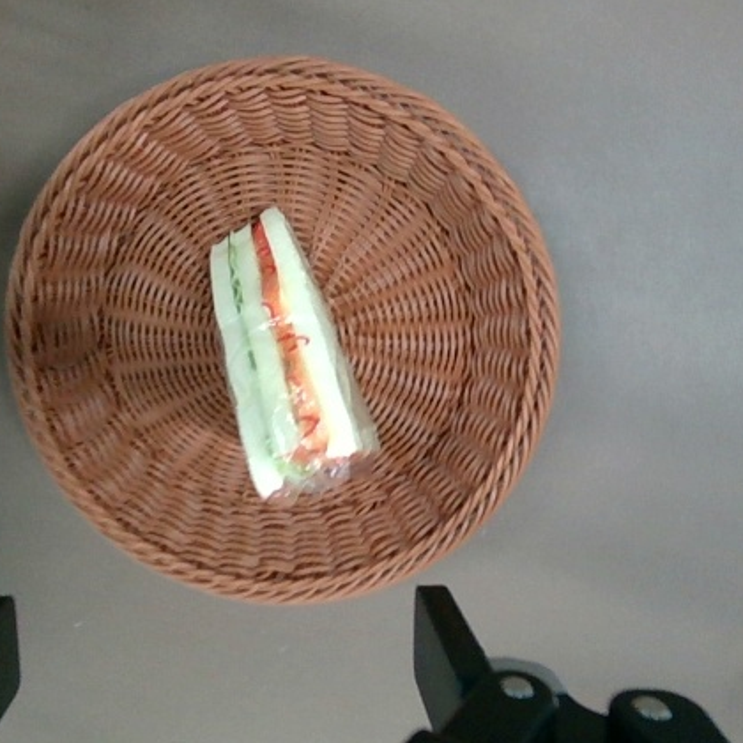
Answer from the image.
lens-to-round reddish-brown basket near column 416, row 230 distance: 39 centimetres.
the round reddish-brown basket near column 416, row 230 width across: 29 centimetres.
